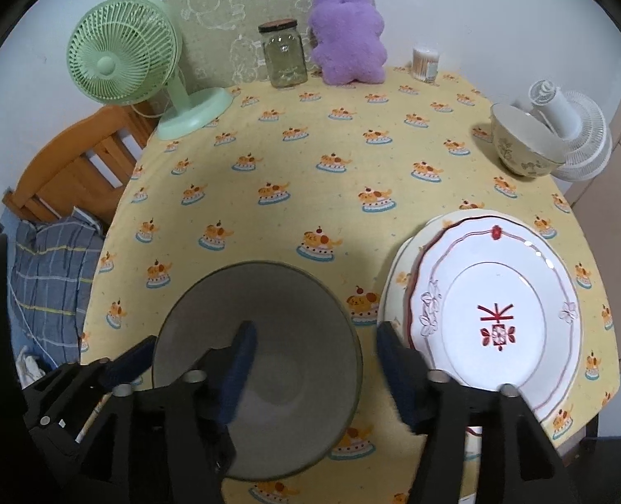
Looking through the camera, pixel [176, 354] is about 0.134 m away.
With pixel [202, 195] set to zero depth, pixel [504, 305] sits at -0.137 m.
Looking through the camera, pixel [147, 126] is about 0.490 m away.
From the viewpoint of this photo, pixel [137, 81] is 0.253 m away.
